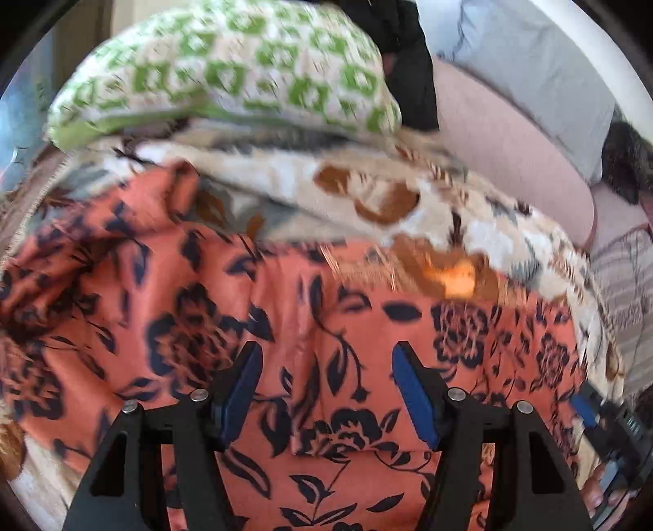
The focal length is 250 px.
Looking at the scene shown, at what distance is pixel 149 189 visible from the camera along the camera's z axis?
0.413 feet

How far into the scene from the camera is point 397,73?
0.298 meters

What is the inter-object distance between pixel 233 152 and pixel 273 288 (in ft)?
0.568

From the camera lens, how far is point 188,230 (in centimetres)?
14.5

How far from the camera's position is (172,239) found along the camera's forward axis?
5.34 inches

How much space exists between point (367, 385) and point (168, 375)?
0.375 feet

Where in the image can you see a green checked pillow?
(244, 69)

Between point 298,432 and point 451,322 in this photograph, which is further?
point 451,322

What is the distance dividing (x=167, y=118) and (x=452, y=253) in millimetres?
378

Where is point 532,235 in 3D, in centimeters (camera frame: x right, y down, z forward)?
(41.2, -9.1, 36.6)

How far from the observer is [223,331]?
5.70 inches

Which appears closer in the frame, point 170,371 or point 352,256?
point 170,371

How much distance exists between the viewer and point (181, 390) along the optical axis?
10.4 centimetres

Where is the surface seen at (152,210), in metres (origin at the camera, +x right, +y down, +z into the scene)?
(-0.106, -0.043, 0.123)

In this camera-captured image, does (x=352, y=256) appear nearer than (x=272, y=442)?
No

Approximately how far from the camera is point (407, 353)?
0.315ft

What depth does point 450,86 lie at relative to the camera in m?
0.302

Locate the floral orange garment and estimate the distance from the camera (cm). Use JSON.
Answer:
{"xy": [309, 327], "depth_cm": 15.5}
